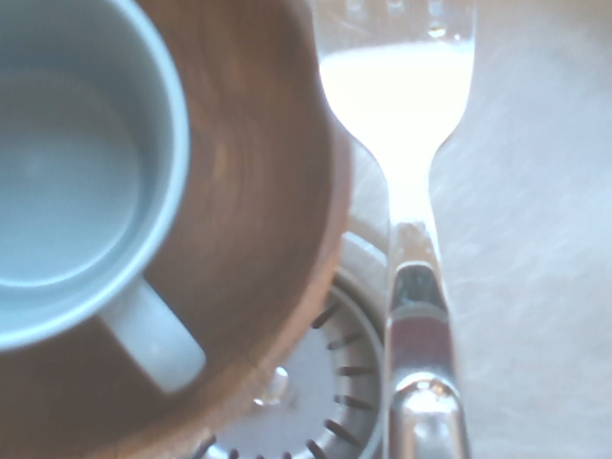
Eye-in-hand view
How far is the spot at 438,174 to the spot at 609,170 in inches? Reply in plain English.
The actual distance between the spot at 438,174 and the spot at 609,170 is close to 2 in.
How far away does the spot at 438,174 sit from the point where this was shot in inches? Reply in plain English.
The z-distance from the camera to the spot at 438,174 is 11 in.
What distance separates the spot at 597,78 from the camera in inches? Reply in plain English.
The spot at 597,78 lies at roughly 11 in from the camera.
